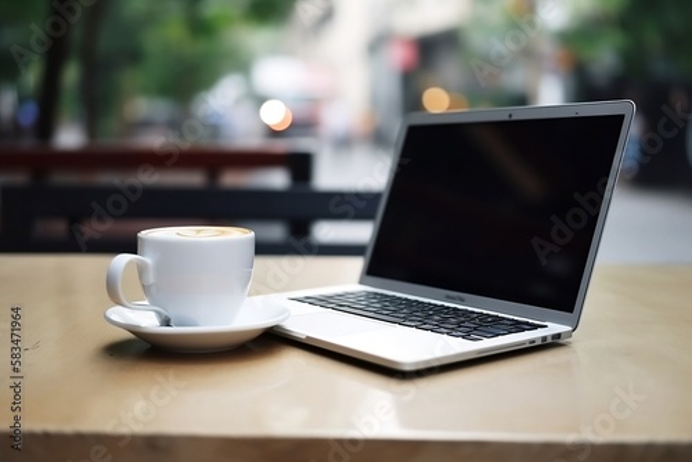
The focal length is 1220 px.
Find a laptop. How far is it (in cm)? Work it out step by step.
Location: (476, 237)
Edges: (330, 350), (631, 107)
Apparent size = sqrt((631 - 330)^2 + (350 - 107)^2) = 387 px
Real size ≈ 35.5 cm
Distance = focal length * real size / apparent size = 1220 * 35.5 / 387 = 111.9 cm
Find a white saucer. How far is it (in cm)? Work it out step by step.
Location: (199, 335)
Edges: (108, 321), (288, 316)
Apparent size = sqrt((288 - 108)^2 + (321 - 316)^2) = 180 px
Real size ≈ 14.4 cm
Distance = focal length * real size / apparent size = 1220 * 14.4 / 180 = 97.6 cm
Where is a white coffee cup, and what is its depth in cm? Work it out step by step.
Location: (188, 273)
Edges: (107, 278), (252, 267)
Apparent size = sqrt((252 - 107)^2 + (278 - 267)^2) = 145 px
Real size ≈ 11.9 cm
Distance = focal length * real size / apparent size = 1220 * 11.9 / 145 = 100.1 cm
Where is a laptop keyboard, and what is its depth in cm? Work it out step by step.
Location: (422, 316)
Edges: (292, 299), (544, 327)
Apparent size = sqrt((544 - 292)^2 + (327 - 299)^2) = 254 px
Real size ≈ 22.3 cm
Distance = focal length * real size / apparent size = 1220 * 22.3 / 254 = 107.1 cm
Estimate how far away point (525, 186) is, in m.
1.123
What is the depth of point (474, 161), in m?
1.181
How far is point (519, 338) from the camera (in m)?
0.996
